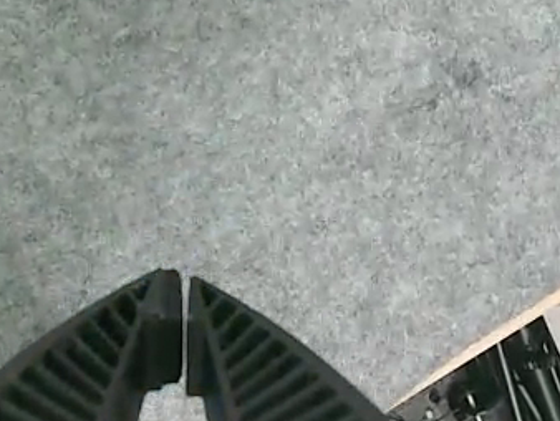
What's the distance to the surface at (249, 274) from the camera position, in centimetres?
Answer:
28.6
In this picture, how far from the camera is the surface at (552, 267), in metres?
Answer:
0.332
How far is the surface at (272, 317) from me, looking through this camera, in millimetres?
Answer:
290
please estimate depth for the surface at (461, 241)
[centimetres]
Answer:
31.7
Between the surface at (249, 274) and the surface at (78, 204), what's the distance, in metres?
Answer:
0.070
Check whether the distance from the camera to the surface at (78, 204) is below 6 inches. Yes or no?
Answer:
no
